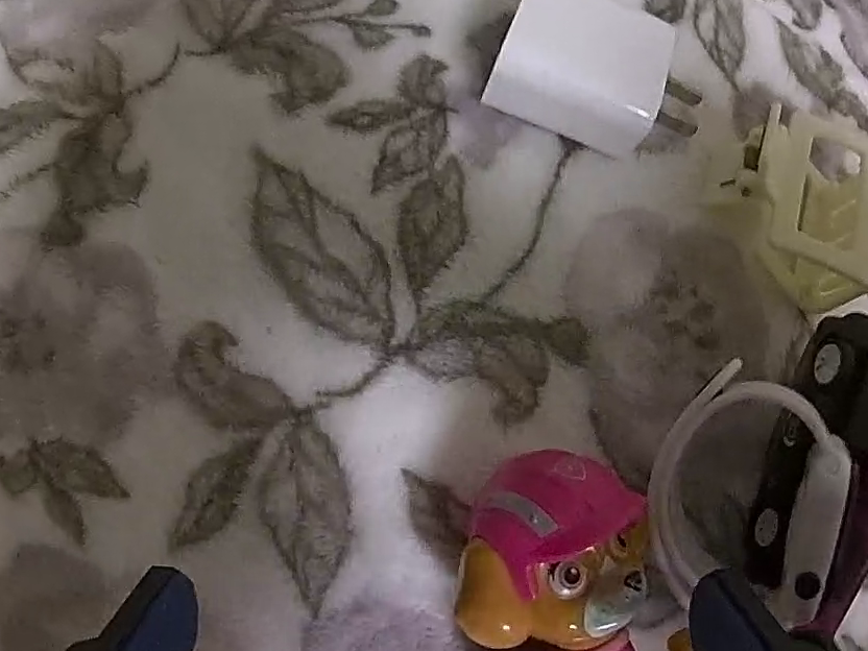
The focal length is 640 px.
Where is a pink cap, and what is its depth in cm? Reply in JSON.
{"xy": [548, 507], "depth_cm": 11.6}
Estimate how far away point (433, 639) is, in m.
0.140
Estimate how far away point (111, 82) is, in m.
0.144
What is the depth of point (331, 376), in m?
0.144
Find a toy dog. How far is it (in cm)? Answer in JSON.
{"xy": [554, 586], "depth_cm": 11.6}
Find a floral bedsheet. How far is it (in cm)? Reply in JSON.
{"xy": [73, 215], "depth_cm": 13.9}
